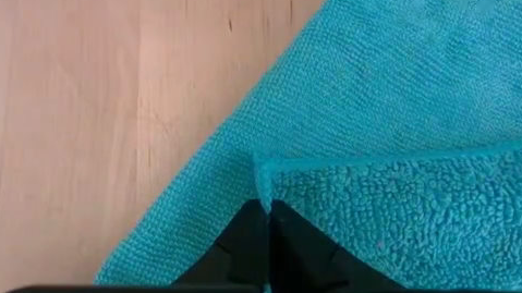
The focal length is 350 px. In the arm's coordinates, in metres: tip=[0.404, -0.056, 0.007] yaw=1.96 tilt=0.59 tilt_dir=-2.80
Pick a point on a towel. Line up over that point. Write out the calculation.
Towel: pixel (429, 65)
Going straight down, the gripper lands at: (265, 220)
Error right in the image ~ 0.060 m
Error up in the image ~ 0.054 m
Image right, in the arm's axes = (cos(yaw), sin(yaw)) = (cos(1.96), sin(1.96)) = (-0.379, 0.925)
Image up, in the arm's axes = (-sin(yaw), cos(yaw)) = (-0.925, -0.379)
Move = error right * image right + error up * image up = 0.060 * (-0.379, 0.925) + 0.054 * (-0.925, -0.379) = (-0.073, 0.035) m
Goal = tip + move = (0.404, -0.056) + (-0.073, 0.035) = (0.331, -0.021) m
Distance to move = sqrt((-0.073)**2 + 0.035**2) = 0.081 m
Already lined up (within 0.02 m)? 0.081 >= 0.02, so no
